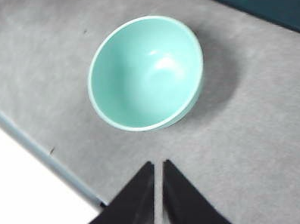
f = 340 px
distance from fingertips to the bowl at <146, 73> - 27 cm
